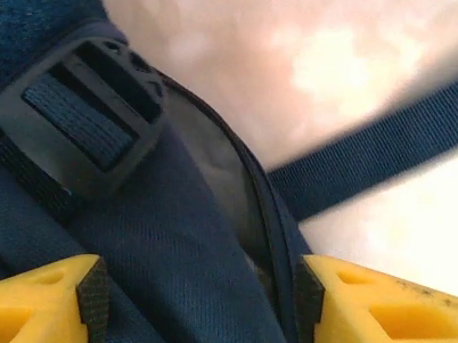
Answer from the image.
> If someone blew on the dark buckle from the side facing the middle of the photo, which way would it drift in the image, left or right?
left
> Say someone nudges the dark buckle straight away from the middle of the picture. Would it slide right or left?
left
